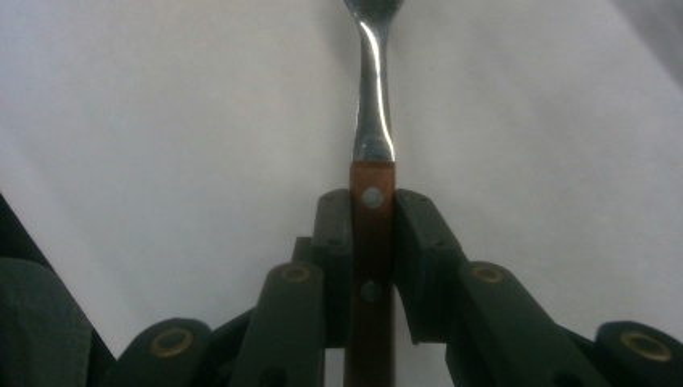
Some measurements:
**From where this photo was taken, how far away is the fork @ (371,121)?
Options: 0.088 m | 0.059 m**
0.088 m

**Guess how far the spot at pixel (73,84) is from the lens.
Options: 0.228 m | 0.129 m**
0.129 m

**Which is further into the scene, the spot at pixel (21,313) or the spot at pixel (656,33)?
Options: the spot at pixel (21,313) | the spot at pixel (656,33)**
the spot at pixel (21,313)

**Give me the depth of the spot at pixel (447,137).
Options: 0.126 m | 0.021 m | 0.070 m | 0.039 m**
0.126 m

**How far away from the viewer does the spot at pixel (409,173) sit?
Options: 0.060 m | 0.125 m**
0.125 m

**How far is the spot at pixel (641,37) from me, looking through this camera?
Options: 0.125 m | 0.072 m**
0.125 m

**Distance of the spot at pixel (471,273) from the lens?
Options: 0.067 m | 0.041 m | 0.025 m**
0.067 m

